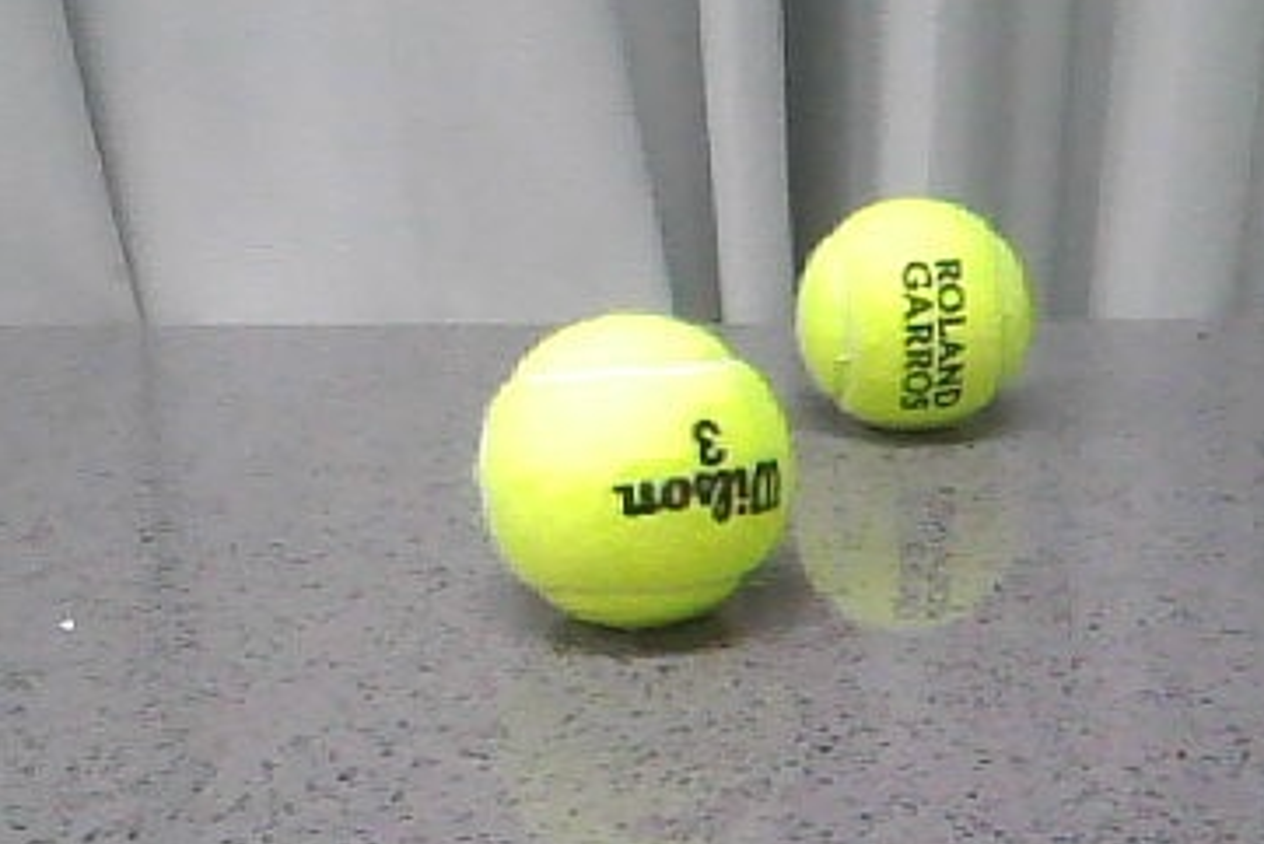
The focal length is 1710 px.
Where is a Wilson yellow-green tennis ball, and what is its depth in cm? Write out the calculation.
Location: (632, 467)
Opposite edges: (477, 469), (789, 469)
Size in the image = 789 − 477 = 312 px
Real size ≈ 6.6 cm
Distance = focal length × real size / size in the image = 1710 × 6.6 / 312 = 36.2 cm
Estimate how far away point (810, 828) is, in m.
0.30
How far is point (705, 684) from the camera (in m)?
0.36
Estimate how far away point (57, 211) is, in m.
0.63
